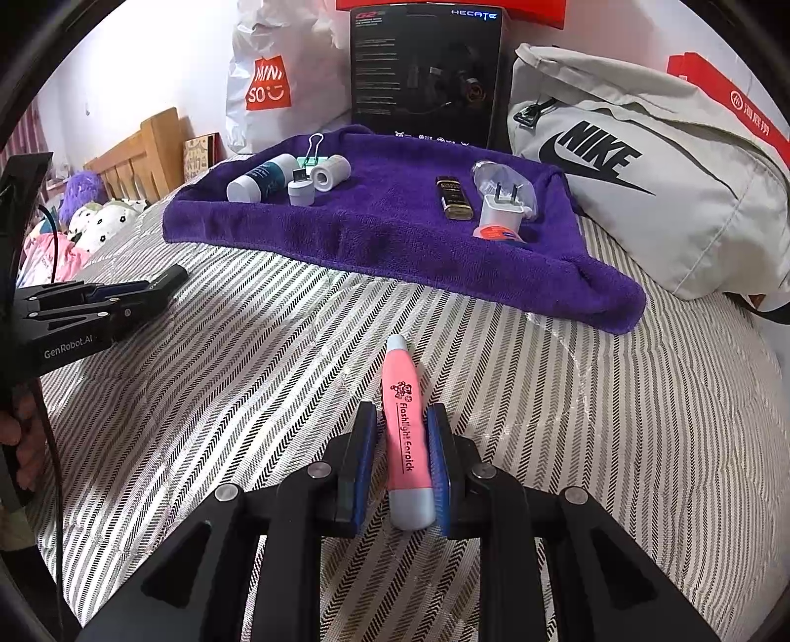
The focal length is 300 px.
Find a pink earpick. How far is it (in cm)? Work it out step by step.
Pixel: (402, 429)
Endpoints: (386, 434), (424, 430)
Apparent size = √((424 − 386)² + (434 − 430)²) = 38 px
True size ≈ 1.5 cm
Depth = focal length × true size ÷ apparent size = 300 × 1.5 ÷ 38 = 11.8 cm
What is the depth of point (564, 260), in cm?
14.0
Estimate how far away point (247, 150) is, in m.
0.396
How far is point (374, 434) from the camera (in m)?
0.105
